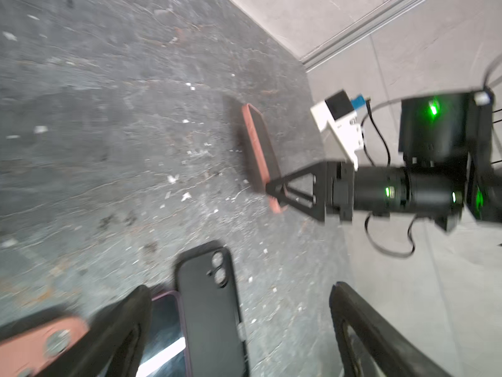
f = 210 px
Of the two sideways gaps around the purple-edged phone, is the gap to the left border the larger one?
=> No
Hit the purple-edged phone from its right side, as seen in the image: would it move toward the picture's middle?
=> No
